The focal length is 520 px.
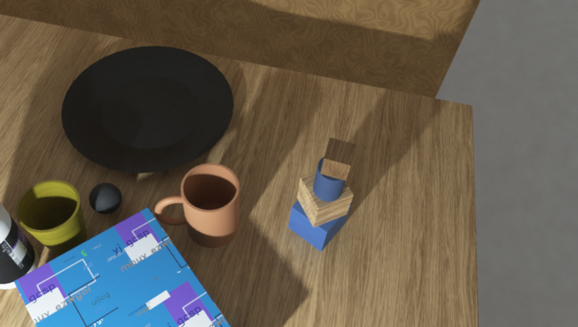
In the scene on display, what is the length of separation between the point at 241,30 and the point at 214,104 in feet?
1.371

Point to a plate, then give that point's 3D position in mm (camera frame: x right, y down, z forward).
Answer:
[147, 109], at (-225, -86, 822)

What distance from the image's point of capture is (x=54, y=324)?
56.3 cm

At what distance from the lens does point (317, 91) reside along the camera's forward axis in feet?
2.886

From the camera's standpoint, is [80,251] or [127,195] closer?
[80,251]

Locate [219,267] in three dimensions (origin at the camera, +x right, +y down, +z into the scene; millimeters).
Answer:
(-92, 137, 684)

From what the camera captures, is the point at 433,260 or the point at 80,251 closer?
the point at 80,251

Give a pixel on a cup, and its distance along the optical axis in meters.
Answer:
[51,213], 0.677 meters

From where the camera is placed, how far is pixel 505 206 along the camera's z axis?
1.904 meters

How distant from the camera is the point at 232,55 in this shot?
1.259 meters

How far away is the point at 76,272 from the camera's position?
0.599 metres

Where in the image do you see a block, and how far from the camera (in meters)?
(338,159), 0.572 meters

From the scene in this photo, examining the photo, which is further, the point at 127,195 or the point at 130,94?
the point at 130,94

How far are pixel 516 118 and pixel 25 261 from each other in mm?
2014

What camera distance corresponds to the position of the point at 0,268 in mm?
601

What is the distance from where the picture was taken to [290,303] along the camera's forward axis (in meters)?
0.664

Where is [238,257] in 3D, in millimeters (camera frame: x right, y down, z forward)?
(-68, 127, 694)

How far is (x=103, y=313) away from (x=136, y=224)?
0.114m

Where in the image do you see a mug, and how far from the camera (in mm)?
(206, 195), 716 mm

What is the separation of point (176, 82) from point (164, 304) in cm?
40.4

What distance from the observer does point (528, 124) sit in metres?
2.149
